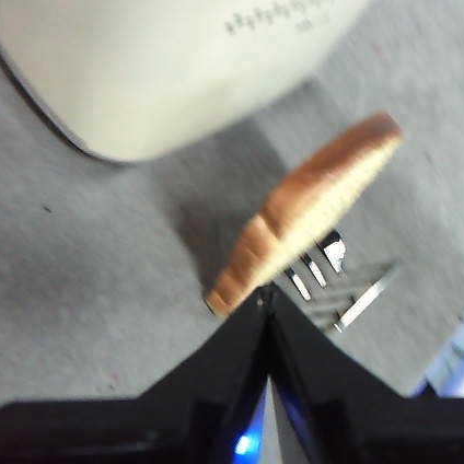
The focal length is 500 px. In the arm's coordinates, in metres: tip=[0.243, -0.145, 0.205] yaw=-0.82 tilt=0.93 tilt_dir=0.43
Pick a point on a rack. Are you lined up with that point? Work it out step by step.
Rack: at (347, 290)
Spot straight below the gripper: (135, 411)
Offset right in the image: about 0.149 m
Offset up in the image: about 0.091 m
Image right, in the arm's axes = (cos(yaw), sin(yaw)) = (cos(-0.82), sin(-0.82)) = (0.682, -0.731)
Image up, in the arm's axes = (-sin(yaw), cos(yaw)) = (0.731, 0.682)
Move = offset right * image right + offset up * image up = 0.149 * (0.682, -0.731) + 0.091 * (0.731, 0.682) = (0.168, -0.047) m
New position = tip + move = (0.243, -0.145) + (0.168, -0.047) = (0.411, -0.192) m
Distance to move = sqrt(0.168^2 + (-0.047)^2) = 0.174 m
Lined up (within 0.02 m)? 0.174 >= 0.02, so no
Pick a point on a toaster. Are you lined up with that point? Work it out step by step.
Toaster: at (150, 48)
Spot straight below the gripper: (135, 411)
Offset right in the image: about -0.033 m, after correcting for the viewing angle (in raw pixels, the point is right of the landing spot)
Offset up in the image: about 0.142 m
Image right, in the arm's axes = (cos(yaw), sin(yaw)) = (cos(-0.82), sin(-0.82)) = (0.682, -0.731)
Image up, in the arm's axes = (-sin(yaw), cos(yaw)) = (0.731, 0.682)
Move = offset right * image right + offset up * image up = -0.033 * (0.682, -0.731) + 0.142 * (0.731, 0.682) = (0.081, 0.121) m
New position = tip + move = (0.243, -0.145) + (0.081, 0.121) = (0.324, -0.024) m
Distance to move = sqrt(0.081^2 + 0.121^2) = 0.146 m
Lined up (within 0.02 m)? 0.146 >= 0.02, so no
